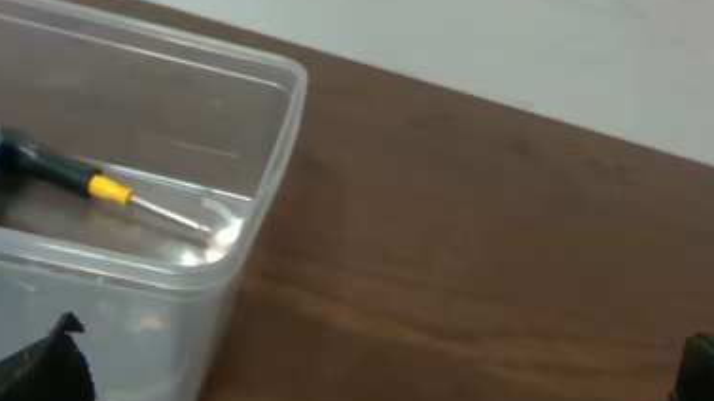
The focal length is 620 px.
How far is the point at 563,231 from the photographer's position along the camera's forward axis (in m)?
0.452

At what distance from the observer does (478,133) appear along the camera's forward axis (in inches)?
21.63

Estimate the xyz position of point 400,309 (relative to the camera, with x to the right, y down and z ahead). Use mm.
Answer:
(25, 61, 352)

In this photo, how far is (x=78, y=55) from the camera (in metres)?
0.344

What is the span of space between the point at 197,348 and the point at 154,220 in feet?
0.468

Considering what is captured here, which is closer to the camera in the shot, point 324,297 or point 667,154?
point 324,297

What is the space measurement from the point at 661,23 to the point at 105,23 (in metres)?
0.461

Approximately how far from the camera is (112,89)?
35.5 cm

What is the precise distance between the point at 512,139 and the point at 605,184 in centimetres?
9.0

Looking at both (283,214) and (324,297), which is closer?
(324,297)

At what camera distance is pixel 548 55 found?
1.849ft

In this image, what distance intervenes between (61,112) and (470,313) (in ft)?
0.885

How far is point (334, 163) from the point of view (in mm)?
457

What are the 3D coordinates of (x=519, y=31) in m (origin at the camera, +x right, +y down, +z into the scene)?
(0.151, -0.156, 0.553)

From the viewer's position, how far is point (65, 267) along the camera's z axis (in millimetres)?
200

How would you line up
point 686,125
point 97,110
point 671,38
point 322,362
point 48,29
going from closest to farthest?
point 322,362, point 48,29, point 97,110, point 671,38, point 686,125

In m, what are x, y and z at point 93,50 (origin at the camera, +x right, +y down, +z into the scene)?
(-0.146, -0.084, 0.340)

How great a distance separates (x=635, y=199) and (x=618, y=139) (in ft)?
0.372

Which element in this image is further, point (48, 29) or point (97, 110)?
point (97, 110)

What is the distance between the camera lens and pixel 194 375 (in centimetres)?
25.1

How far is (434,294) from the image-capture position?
1.205ft

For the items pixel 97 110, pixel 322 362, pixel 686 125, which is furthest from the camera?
pixel 686 125

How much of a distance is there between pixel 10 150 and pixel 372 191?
8.85 inches
